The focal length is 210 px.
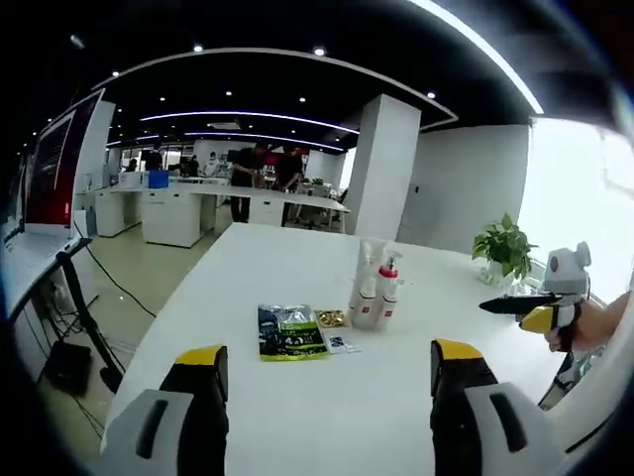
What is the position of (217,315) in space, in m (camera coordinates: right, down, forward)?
(-0.222, 0.131, 0.371)

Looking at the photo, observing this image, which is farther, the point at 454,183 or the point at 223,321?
the point at 454,183

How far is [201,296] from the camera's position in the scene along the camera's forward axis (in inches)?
16.30

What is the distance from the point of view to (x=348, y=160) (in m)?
4.878

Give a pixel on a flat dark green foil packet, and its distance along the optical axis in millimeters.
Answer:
(289, 331), 380 millimeters

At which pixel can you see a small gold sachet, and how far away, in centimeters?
(331, 318), 44.2 centimeters

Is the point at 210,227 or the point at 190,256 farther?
the point at 210,227

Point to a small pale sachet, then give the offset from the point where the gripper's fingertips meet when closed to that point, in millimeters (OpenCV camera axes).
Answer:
(340, 343), offset (29, 125, 248)

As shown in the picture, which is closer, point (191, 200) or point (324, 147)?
point (191, 200)

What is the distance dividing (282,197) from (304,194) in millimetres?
949

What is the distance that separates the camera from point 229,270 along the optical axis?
56.0cm

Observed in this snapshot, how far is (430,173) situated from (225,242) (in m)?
3.480

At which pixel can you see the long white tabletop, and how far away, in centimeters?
(297,397), 24.4 centimeters

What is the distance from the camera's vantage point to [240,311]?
1.316 ft

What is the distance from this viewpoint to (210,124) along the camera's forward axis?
4.342 meters

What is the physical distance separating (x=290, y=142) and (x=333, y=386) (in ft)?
19.840

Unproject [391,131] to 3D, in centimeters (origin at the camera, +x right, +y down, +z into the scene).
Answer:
(89.9, -165.4, 244.5)

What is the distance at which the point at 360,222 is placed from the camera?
2851 mm

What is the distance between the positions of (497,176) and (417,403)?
284.3 cm

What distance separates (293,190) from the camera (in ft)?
11.280

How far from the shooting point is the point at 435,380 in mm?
72
